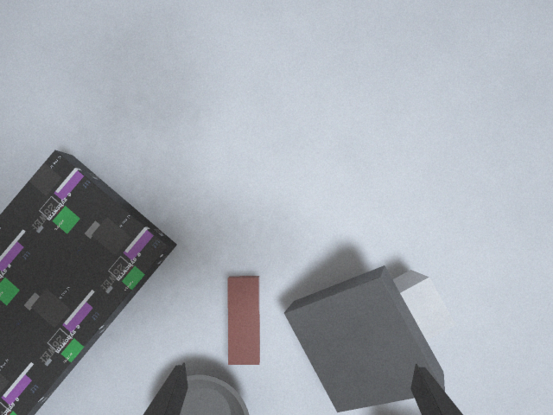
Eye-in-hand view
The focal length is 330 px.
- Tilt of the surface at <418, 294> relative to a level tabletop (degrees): 0
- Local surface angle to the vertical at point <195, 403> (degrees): 90
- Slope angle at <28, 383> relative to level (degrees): 0
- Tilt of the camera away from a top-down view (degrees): 2
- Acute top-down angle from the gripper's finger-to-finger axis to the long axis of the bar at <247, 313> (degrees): 89
